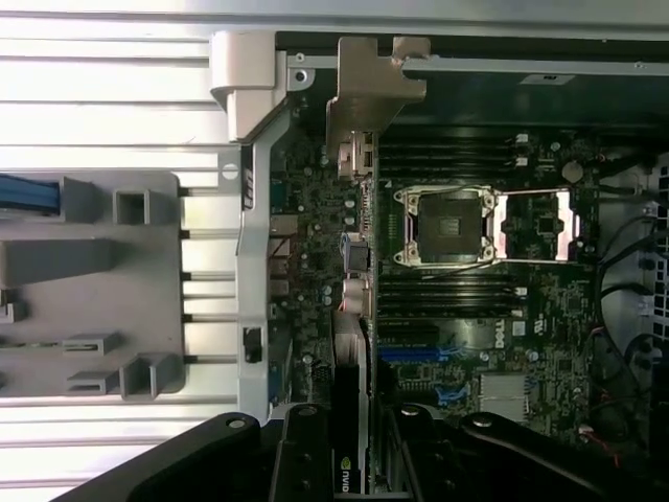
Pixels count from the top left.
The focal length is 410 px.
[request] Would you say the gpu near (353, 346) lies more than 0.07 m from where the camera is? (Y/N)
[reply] Y
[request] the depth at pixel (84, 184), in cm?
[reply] Roughly 36.3 cm.
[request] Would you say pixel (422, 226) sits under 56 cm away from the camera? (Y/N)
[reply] Y
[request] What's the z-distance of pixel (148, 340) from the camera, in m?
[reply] About 0.385 m from the camera.
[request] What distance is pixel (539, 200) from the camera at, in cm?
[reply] Roughly 37.8 cm.
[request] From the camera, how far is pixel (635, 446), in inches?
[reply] 14.9 in.
